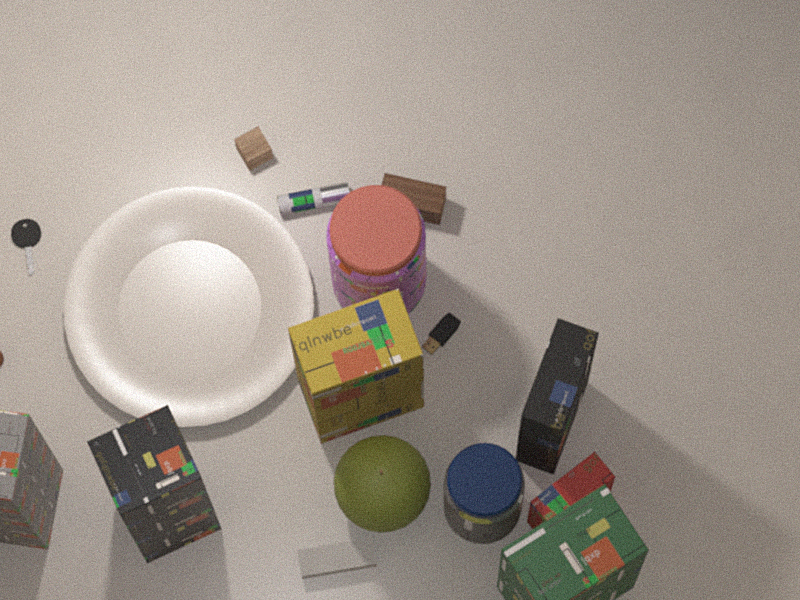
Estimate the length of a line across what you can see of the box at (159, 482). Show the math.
Actual size ≈ 6.9 cm
Edge pixels: (115, 503), (195, 466)
Size in pixels = √((195 - 115)² + (503 - 466)²) = 88 px
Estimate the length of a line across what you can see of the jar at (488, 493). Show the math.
Actual size ≈ 6.6 cm
Edge pixels: (444, 493), (523, 493)
Size in pixels = 523 - 444 = 79 px
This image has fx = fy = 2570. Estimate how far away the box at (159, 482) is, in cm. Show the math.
Distance = focal length · actual size / size in pixels = 2570 · 6.9 / 88 = 201.5 cm
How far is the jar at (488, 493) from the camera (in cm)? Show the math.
Distance = focal length · actual size / size in pixels = 2570 · 6.6 / 79 = 214.7 cm
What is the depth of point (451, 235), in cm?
231.0
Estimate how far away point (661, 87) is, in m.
2.349
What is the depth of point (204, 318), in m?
2.287
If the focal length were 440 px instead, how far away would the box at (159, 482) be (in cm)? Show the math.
Distance = focal length · actual size / size in pixels = 440 · 6.9 / 88 = 34.5 cm
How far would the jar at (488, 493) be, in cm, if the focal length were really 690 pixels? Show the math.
Distance = focal length · actual size / size in pixels = 690 · 6.6 / 79 = 57.6 cm
